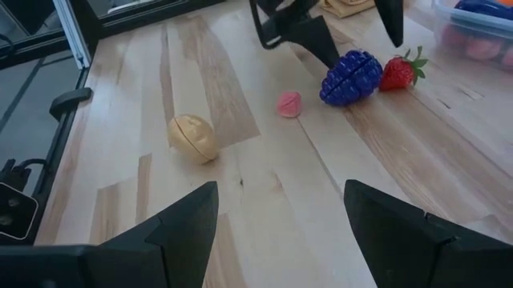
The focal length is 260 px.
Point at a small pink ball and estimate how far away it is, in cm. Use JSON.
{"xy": [289, 106], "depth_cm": 27.5}
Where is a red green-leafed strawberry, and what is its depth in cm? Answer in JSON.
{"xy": [403, 72], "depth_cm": 26.7}
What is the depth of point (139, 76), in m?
0.404
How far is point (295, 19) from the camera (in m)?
0.285
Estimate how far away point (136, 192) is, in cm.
25.5
